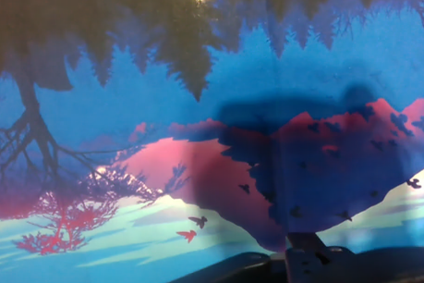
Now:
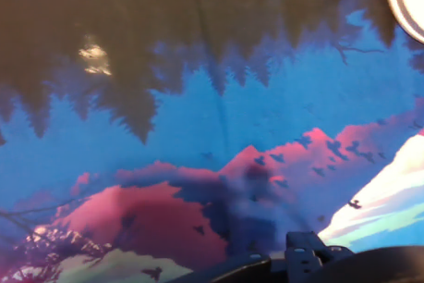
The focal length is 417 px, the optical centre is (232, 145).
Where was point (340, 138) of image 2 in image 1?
[407, 111]
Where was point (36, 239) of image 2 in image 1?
[97, 177]
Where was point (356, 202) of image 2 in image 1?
[415, 181]
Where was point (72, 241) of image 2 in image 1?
[128, 183]
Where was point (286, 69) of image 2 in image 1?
[354, 32]
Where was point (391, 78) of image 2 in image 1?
out of view
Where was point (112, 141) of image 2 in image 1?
[167, 94]
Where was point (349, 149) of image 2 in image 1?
[416, 124]
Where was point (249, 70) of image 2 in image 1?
[312, 30]
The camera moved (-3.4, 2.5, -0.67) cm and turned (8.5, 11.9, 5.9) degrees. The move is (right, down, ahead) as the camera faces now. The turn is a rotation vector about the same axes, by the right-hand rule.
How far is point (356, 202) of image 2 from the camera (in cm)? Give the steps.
Match in image 1: (415, 181)
Lens distortion: small
Without the rotation = (415, 181) rotated by (-8.5, -11.9, -5.9) degrees = (327, 226)
Shift in x = 327 - 356 = -29 px
Pixels from centre = 327 - 232 = 95 px
Depth = (focal length * move right - pixels from centre * move ahead) / shift = (417 * (-3.4) - 95 * (-0.67)) / (-29) = (-1417.8 - (-63.65)) / (-29) = -1354.15 / (-29) = 46.7 cm
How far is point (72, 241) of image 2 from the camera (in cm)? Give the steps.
Match in image 1: (128, 183)
Lens distortion: small
Without the rotation = (128, 183) rotated by (-8.5, -11.9, -5.9) degrees = (33, 269)
Shift in x = 33 - 72 = -39 px
Pixels from centre = 33 - 232 = -199 px
Depth = (focal length * move right - pixels from centre * move ahead) / shift = (417 * (-3.4) - (-199) * (-0.67)) / (-39) = (-1417.8 - 133.33) / (-39) = -1551.13 / (-39) = 39.8 cm
